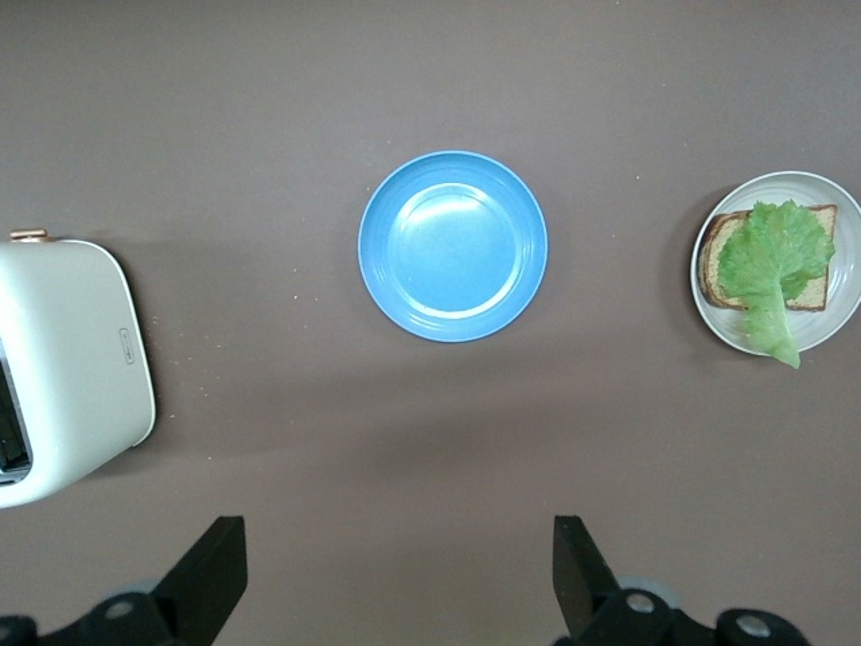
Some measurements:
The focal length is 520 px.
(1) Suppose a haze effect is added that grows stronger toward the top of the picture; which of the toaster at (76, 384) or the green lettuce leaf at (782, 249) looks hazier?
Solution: The green lettuce leaf.
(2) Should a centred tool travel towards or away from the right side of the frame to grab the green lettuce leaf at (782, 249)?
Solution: Towards.
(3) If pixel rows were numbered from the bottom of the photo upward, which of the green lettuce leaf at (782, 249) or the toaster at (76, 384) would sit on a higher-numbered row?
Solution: The green lettuce leaf.
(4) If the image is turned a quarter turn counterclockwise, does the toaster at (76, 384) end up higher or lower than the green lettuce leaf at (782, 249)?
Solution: Lower.
